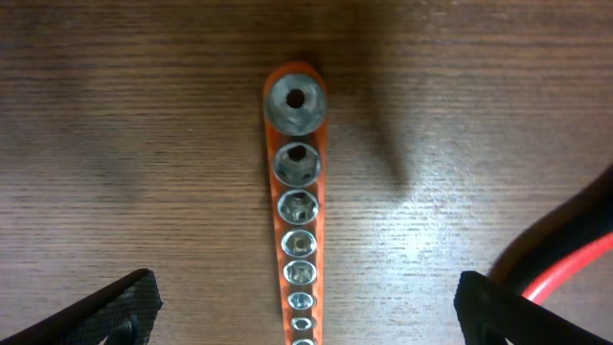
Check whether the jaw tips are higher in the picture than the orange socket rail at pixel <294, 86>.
No.
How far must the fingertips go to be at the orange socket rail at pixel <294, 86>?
Measured from the fingertips, the orange socket rail at pixel <294, 86> is 59 mm away.
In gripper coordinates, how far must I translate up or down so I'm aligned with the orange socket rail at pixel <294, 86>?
The up/down offset of the orange socket rail at pixel <294, 86> from the tool axis, in the gripper's frame, is 58 mm up.
